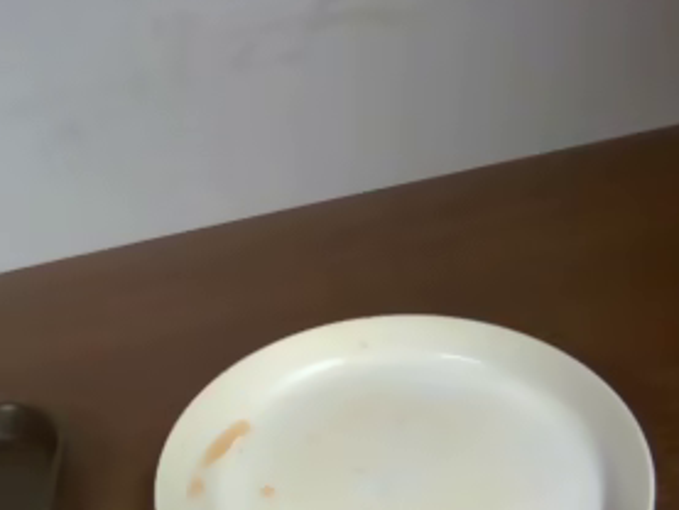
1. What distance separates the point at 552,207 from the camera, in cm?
57.2
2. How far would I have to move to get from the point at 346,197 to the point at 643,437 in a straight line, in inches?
13.6
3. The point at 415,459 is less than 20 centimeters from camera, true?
No
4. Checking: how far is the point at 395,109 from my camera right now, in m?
0.615
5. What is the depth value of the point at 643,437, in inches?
13.0
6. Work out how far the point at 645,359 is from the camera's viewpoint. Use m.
0.408
